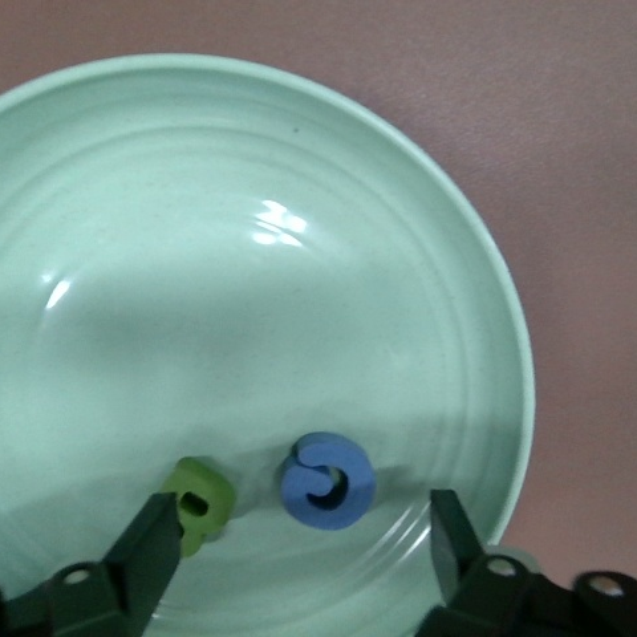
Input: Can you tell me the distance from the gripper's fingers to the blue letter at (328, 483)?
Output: ~0.011 metres
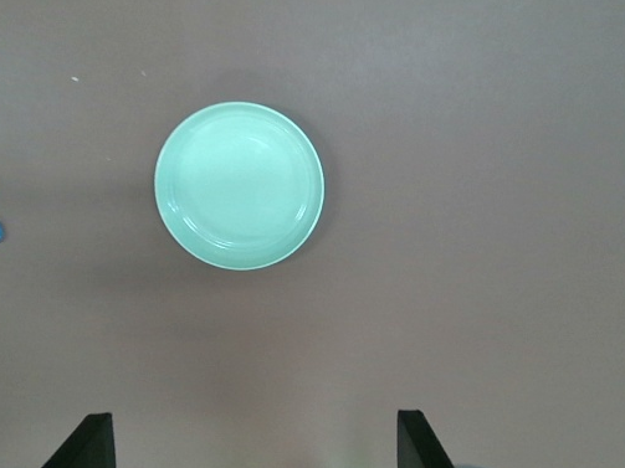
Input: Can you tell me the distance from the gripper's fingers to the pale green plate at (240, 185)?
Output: ~0.442 metres
